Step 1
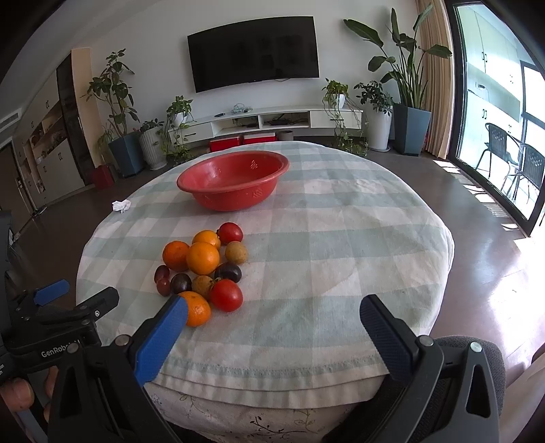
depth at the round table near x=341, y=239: 0.266 meters.
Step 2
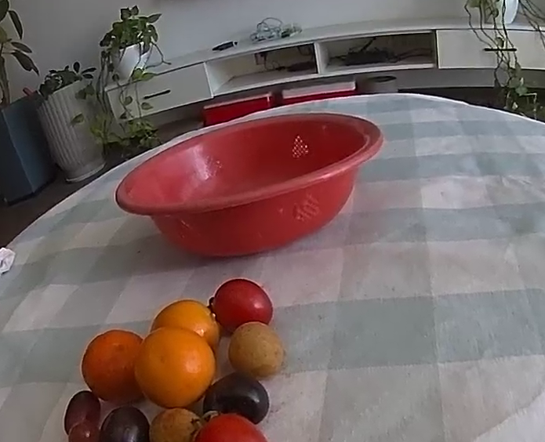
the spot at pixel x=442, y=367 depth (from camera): 0.206 meters.
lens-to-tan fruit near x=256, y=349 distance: 0.221 meters.
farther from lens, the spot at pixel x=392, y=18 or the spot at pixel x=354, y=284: The spot at pixel x=392, y=18.
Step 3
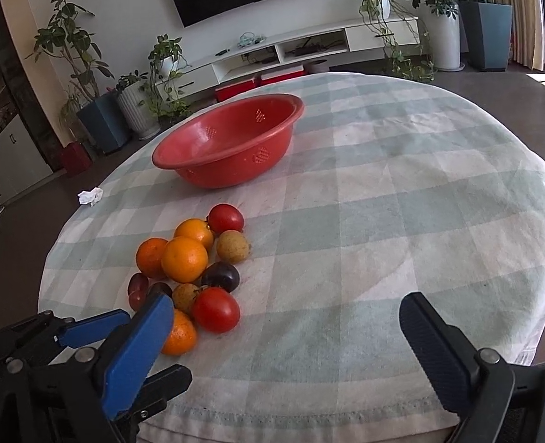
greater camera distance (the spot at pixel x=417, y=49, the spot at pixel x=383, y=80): The spot at pixel x=417, y=49.
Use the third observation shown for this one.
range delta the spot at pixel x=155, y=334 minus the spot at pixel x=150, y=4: -1.677 meters.
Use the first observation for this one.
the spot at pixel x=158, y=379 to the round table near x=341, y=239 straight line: 0.265 meters.
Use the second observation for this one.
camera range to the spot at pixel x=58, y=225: 0.499 meters.
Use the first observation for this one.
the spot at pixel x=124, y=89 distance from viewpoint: 1.530 meters.
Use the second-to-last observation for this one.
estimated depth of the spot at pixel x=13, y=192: 2.514 meters.
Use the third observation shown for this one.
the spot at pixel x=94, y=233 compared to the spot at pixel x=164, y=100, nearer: The spot at pixel x=94, y=233.
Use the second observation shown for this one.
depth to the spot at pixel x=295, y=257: 0.321 meters.
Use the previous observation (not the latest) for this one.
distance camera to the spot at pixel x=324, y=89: 2.197 meters.
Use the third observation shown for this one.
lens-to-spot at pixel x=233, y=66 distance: 2.128 meters.
